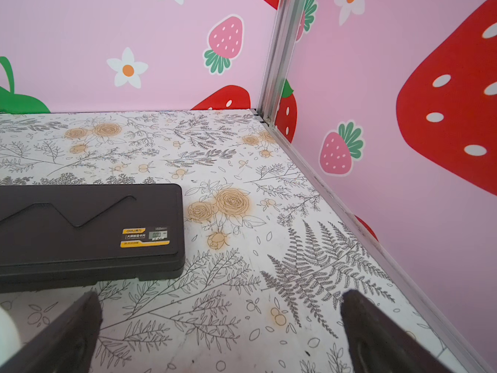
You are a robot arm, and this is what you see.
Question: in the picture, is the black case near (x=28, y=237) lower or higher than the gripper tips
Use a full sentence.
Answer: The black case near (x=28, y=237) is higher in the picture.

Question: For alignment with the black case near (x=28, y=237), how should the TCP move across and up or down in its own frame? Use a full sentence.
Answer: The alignment correction needed for the black case near (x=28, y=237) in gripper coordinates is 150 mm left and 48 mm down.

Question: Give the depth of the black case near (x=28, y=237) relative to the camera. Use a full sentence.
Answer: The camera is separated from the black case near (x=28, y=237) by 195 mm.

